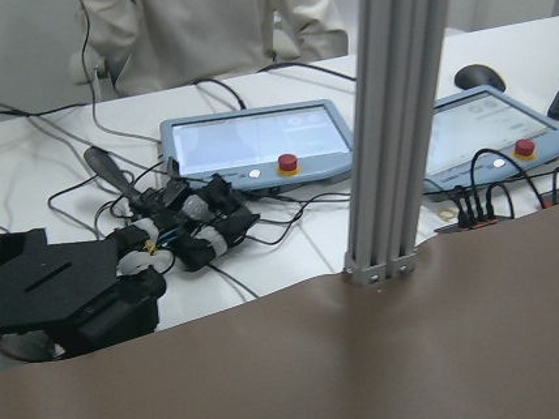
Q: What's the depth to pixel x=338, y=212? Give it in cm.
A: 86.2 centimetres
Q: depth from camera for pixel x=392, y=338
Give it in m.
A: 0.541 metres
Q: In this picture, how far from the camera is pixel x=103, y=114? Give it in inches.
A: 43.5 inches
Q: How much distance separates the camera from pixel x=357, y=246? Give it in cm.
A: 56.7 centimetres
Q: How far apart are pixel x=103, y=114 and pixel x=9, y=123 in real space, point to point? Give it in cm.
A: 16.3 centimetres
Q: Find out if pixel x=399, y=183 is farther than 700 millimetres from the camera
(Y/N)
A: N
